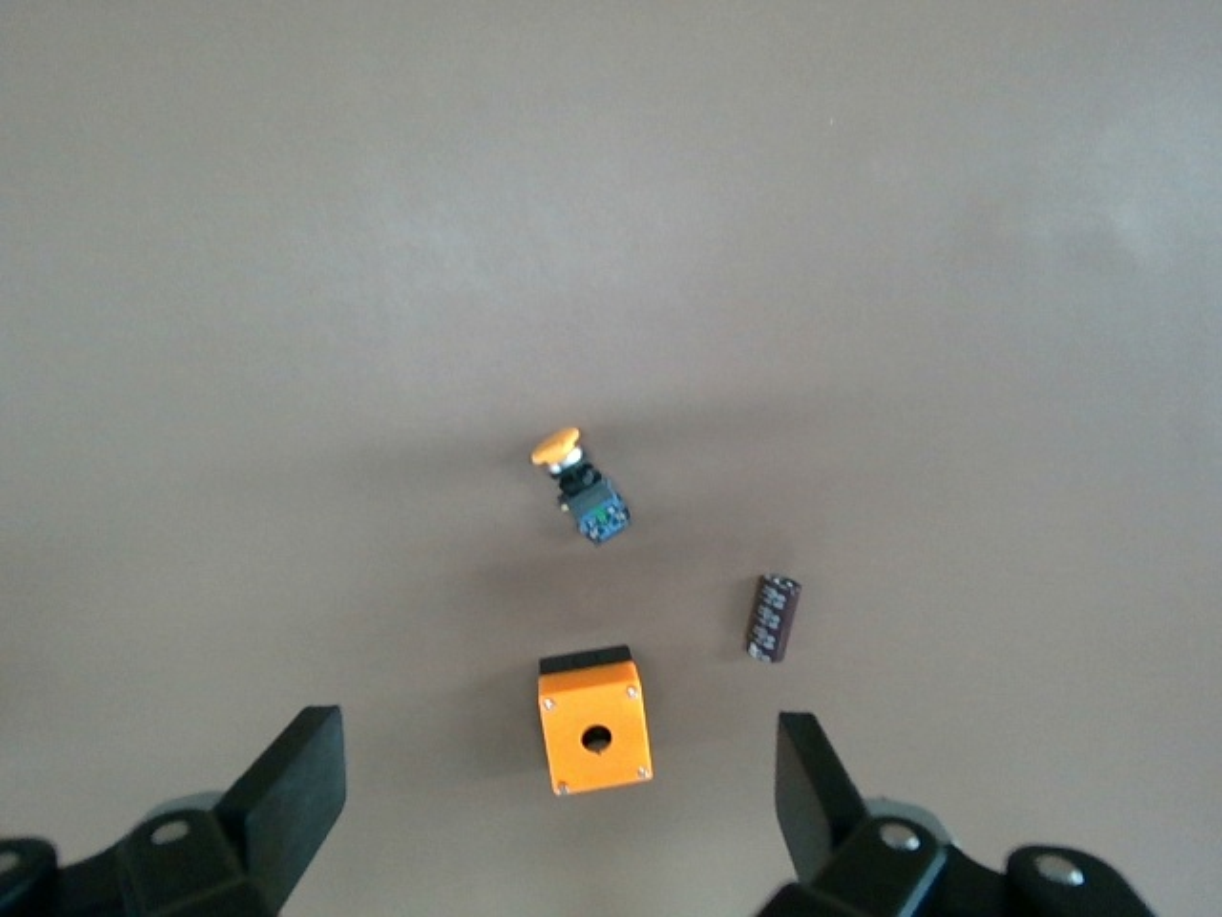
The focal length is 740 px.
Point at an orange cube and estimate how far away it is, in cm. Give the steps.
Location: (594, 723)
Edges: (586, 667), (603, 790)
Size in pixels = sqrt((603 - 586)^2 + (790 - 667)^2) = 124 px
Actual size ≈ 8.7 cm
Distance = focal length * actual size / size in pixels = 740 * 8.7 / 124 = 51.9 cm
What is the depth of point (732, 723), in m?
0.596
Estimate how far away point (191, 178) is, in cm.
48.3
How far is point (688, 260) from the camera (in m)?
0.526
